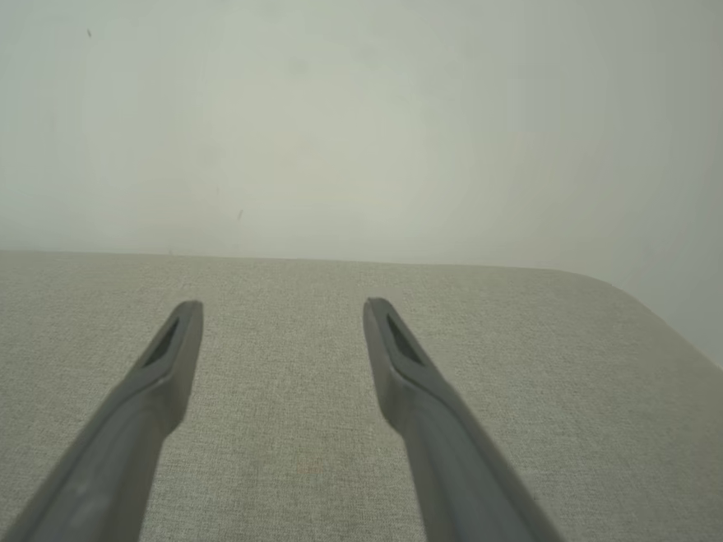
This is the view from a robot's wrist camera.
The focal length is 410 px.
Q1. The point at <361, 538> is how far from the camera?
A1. The range from the camera to the point at <361, 538> is 19.8 cm.

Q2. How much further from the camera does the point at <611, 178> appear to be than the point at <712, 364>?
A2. In this image, the point at <611, 178> is behind the point at <712, 364> by roughly 24.2 cm.

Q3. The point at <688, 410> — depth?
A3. The point at <688, 410> appears at a camera distance of 31.7 cm.

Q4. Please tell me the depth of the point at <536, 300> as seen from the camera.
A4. The image puts the point at <536, 300> at a depth of 44.0 cm.

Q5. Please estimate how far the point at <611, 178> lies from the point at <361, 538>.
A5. The segment joining the point at <611, 178> and the point at <361, 538> has a length of 61.7 cm.

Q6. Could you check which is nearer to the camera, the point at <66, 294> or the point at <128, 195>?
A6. Depth-wise, of the point at <66, 294> and the point at <128, 195>, the nearer is the point at <66, 294>.

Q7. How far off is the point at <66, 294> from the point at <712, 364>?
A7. In the real scene, the point at <712, 364> and the point at <66, 294> are separated by 60.3 cm, point to point.

